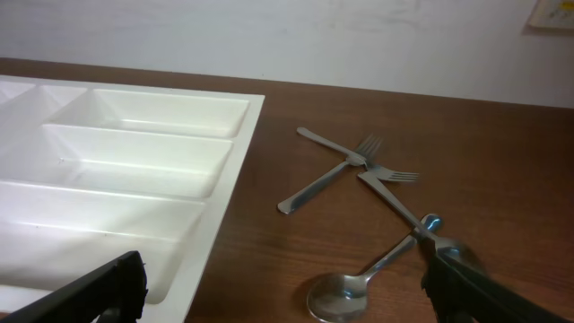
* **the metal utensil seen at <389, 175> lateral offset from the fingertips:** Right: 5.3 inches.
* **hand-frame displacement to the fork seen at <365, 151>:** Right: 4.5 inches, down: 3.5 inches, forward: 12.4 inches.
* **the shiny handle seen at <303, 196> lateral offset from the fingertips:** Right: 0.8 inches.
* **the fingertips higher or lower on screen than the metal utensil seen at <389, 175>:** Lower.
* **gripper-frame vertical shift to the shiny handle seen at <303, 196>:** Down: 4.2 inches.
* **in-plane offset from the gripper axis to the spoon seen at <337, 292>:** Right: 1.8 inches, down: 5.2 inches.
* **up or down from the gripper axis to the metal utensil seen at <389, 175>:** Down.
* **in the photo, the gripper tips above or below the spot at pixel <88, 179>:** Below.
